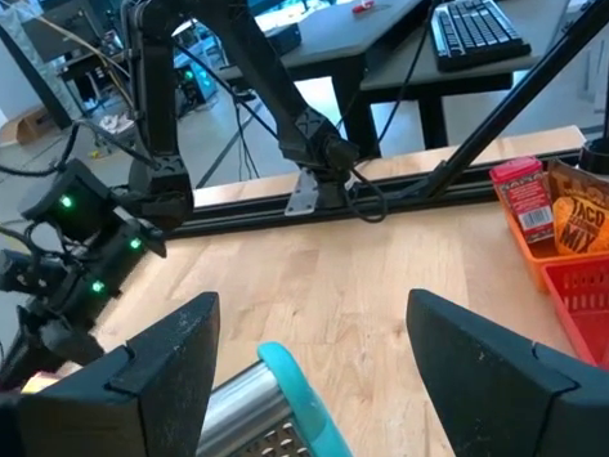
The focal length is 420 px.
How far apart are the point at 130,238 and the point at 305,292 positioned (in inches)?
9.12

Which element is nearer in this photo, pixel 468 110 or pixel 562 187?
pixel 562 187

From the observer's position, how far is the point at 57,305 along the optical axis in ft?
1.279

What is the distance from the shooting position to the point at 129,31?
407 millimetres

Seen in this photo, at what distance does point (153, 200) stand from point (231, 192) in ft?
1.389

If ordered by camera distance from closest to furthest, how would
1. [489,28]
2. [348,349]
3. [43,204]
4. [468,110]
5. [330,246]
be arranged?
[43,204] < [348,349] < [330,246] < [489,28] < [468,110]

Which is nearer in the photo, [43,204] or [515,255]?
[43,204]

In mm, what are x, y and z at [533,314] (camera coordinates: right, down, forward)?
(225, 86, 428)

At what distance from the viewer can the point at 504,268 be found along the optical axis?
487 millimetres

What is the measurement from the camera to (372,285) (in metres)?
0.524

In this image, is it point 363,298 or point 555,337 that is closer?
point 555,337

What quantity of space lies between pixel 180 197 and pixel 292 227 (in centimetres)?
26.1

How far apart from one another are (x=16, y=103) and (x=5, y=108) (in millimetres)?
142

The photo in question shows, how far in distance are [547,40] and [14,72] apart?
6099mm

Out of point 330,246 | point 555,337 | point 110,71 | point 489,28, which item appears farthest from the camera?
point 110,71

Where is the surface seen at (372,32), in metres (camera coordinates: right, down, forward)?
(0.157, -0.458, 0.991)

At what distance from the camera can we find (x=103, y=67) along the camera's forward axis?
4134mm

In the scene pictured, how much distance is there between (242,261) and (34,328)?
31.4 centimetres

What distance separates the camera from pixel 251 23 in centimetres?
48.3

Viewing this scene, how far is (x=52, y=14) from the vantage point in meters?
3.823

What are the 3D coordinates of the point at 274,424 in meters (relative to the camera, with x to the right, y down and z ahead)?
(-0.011, 0.073, 0.154)

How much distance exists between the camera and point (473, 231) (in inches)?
21.72

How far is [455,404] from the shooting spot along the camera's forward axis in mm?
86
